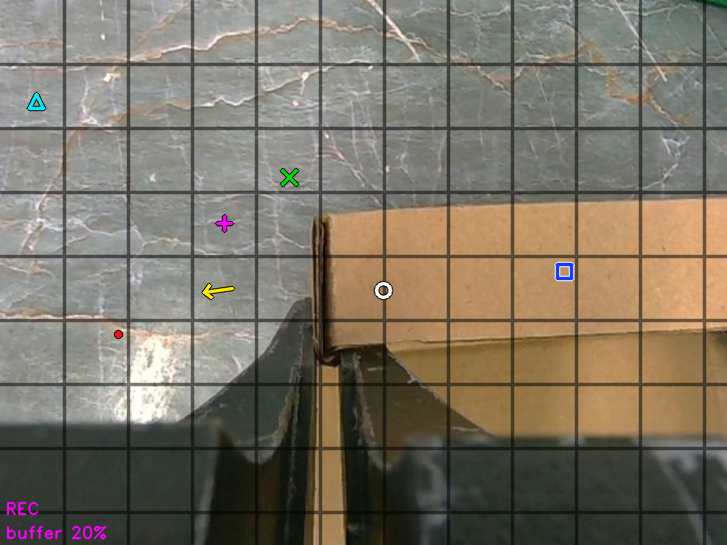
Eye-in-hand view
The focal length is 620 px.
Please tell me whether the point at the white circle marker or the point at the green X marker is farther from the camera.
point at the green X marker

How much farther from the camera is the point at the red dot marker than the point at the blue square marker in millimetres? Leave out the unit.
72

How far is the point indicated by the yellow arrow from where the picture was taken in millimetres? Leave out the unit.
186

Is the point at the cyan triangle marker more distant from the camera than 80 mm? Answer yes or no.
yes

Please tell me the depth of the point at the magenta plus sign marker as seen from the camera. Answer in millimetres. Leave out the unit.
190

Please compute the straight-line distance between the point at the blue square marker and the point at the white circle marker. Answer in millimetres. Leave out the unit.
32

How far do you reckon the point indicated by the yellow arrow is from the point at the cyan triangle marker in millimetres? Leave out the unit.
82

